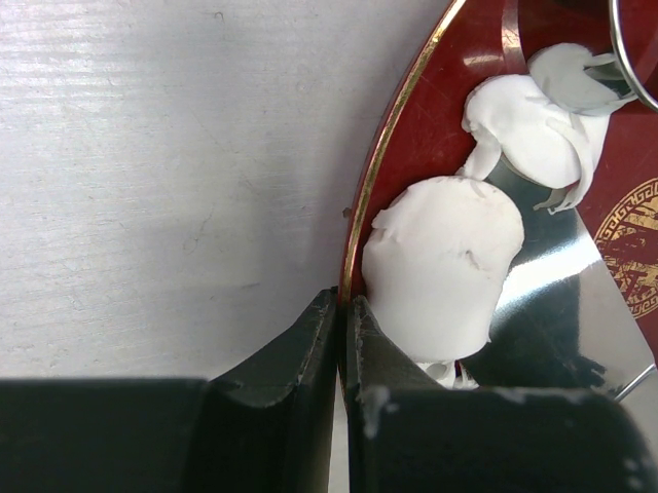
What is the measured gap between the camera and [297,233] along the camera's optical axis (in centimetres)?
14.6

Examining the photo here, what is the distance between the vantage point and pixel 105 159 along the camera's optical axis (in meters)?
0.123

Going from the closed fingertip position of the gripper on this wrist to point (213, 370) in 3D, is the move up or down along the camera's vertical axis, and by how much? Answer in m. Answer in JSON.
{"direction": "down", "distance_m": 0.024}

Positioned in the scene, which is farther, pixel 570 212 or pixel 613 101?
pixel 570 212

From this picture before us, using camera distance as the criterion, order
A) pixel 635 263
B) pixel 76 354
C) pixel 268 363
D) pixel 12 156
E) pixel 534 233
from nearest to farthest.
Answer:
1. pixel 268 363
2. pixel 12 156
3. pixel 76 354
4. pixel 534 233
5. pixel 635 263

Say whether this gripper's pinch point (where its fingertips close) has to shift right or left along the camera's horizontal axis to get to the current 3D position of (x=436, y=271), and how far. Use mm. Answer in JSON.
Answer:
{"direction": "right", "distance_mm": 29}

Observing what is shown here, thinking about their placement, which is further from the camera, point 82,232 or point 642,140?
point 642,140

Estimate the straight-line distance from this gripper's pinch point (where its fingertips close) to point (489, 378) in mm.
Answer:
81

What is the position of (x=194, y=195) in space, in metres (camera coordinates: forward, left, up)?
(0.133, 0.039, 0.015)

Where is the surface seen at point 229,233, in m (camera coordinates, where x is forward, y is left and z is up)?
(0.140, 0.030, 0.004)

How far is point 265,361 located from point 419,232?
0.069 meters

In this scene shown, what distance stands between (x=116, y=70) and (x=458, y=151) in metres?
0.102

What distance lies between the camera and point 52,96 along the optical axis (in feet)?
0.377

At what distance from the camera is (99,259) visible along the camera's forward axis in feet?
0.433

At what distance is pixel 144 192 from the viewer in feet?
0.423

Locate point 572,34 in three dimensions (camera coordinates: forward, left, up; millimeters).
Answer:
(133, -75, 66)

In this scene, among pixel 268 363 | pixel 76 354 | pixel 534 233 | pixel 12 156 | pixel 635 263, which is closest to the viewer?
pixel 268 363

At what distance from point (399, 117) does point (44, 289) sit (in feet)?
0.365

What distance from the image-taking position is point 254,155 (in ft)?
0.437

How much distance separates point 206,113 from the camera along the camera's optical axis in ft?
0.413

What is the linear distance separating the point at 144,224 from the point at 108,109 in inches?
1.27

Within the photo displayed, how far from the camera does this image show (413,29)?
133mm

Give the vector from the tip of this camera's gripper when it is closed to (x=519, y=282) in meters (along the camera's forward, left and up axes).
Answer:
(0.022, -0.071, 0.004)

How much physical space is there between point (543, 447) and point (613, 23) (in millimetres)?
133

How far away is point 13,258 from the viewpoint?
0.126m

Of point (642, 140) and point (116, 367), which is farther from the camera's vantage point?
point (642, 140)

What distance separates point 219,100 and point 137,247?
0.160 feet
